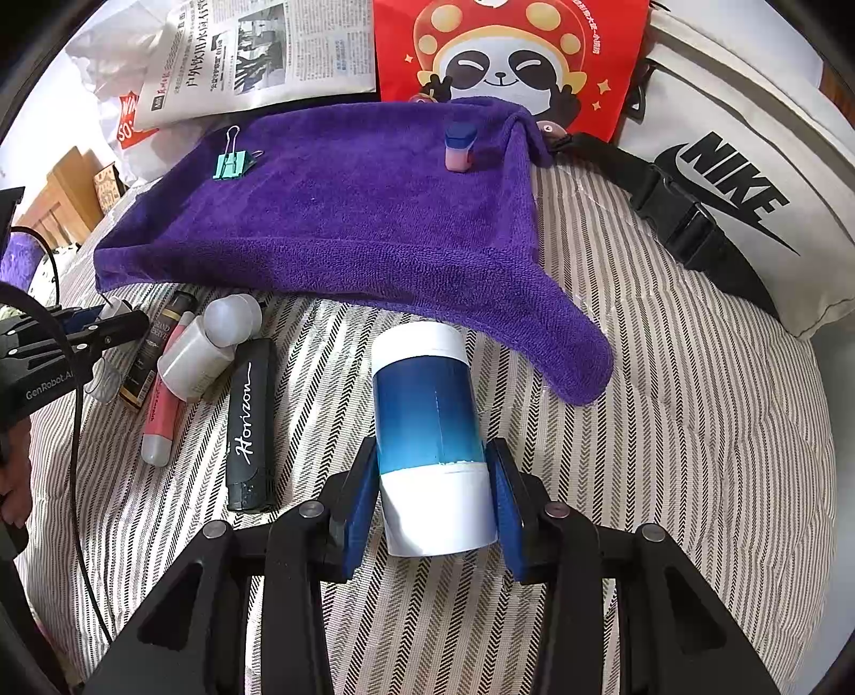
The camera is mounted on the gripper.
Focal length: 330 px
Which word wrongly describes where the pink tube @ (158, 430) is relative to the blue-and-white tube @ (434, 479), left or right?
Right.
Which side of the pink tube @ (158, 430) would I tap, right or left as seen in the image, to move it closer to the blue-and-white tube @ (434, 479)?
Left.
